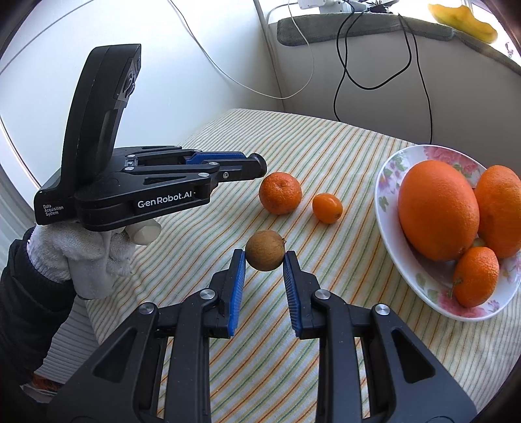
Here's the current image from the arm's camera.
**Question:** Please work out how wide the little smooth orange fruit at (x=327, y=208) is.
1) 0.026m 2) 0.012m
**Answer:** 1) 0.026m

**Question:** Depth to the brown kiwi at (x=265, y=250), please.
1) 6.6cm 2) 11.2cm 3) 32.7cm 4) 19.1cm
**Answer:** 2) 11.2cm

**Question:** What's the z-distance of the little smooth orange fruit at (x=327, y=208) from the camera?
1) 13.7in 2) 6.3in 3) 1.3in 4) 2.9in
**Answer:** 2) 6.3in

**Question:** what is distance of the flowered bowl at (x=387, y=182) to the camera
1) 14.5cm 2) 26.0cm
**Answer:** 1) 14.5cm

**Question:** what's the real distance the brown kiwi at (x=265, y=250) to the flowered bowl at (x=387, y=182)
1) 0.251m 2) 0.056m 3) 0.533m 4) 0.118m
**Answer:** 4) 0.118m

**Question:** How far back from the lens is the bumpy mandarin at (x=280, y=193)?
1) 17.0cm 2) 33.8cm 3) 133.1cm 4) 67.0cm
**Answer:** 1) 17.0cm

